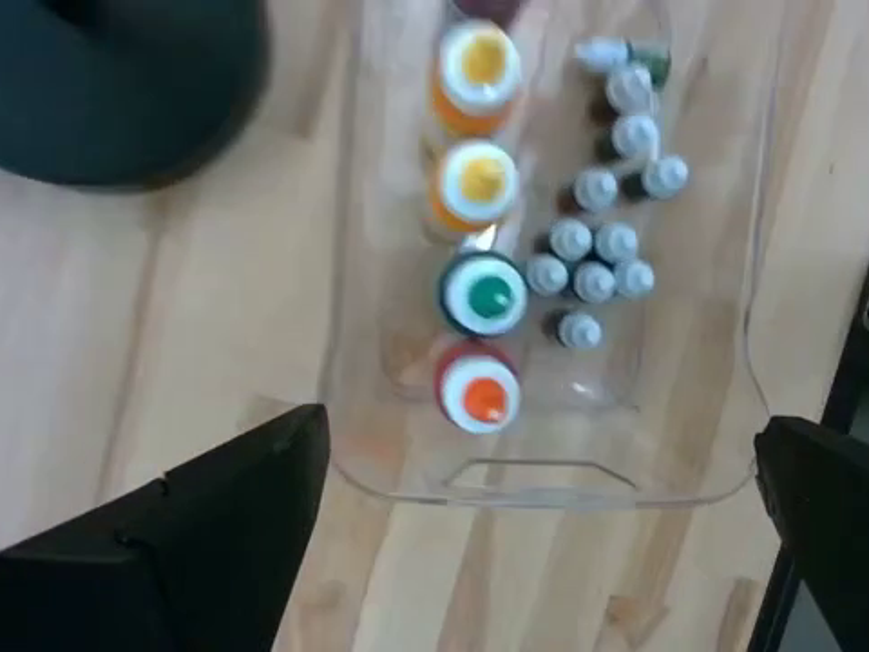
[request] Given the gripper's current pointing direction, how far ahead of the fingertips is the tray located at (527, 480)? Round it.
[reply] Approx. 0.18 meters
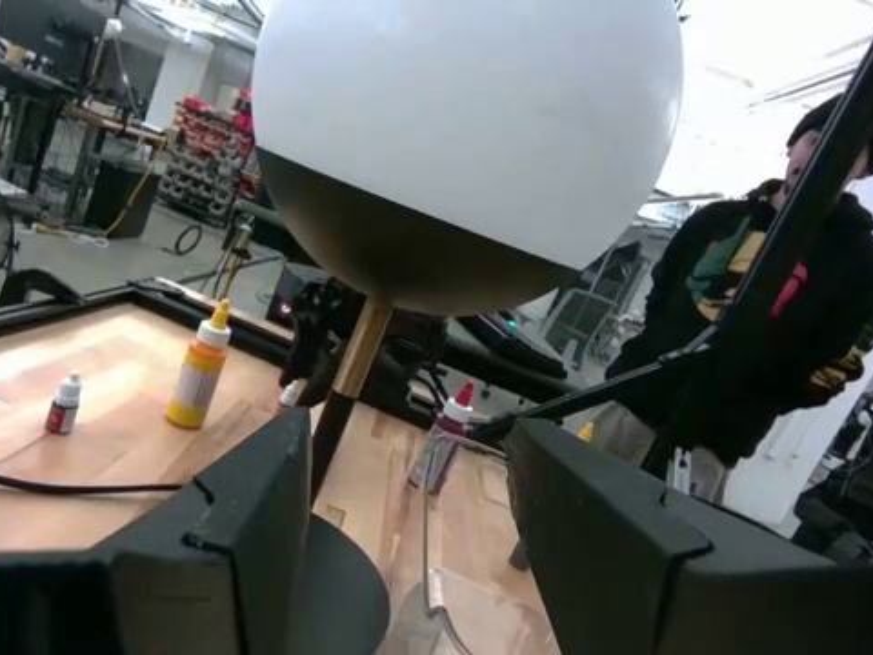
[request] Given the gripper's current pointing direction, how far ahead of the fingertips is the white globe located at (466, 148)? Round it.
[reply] Approx. 0.17 meters
